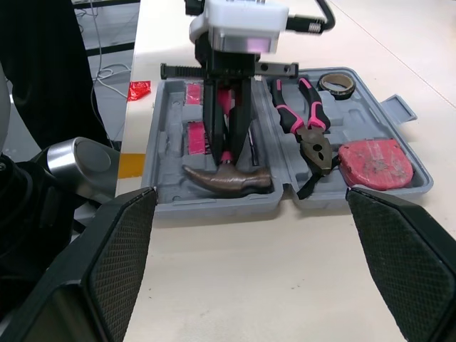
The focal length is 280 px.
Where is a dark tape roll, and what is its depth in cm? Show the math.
Location: (333, 81)
Endpoints: (322, 75), (351, 93)
Apparent size = sqrt((351 - 322)**2 + (93 - 75)**2) = 34 px
Real size ~ 4.3 cm
Depth = focal length * real size / apparent size = 280 * 4.3 / 34 = 35.4 cm
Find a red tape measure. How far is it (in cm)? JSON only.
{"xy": [375, 161], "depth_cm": 24.2}
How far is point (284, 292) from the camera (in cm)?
18.8
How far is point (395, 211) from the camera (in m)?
0.074
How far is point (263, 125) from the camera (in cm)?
28.3
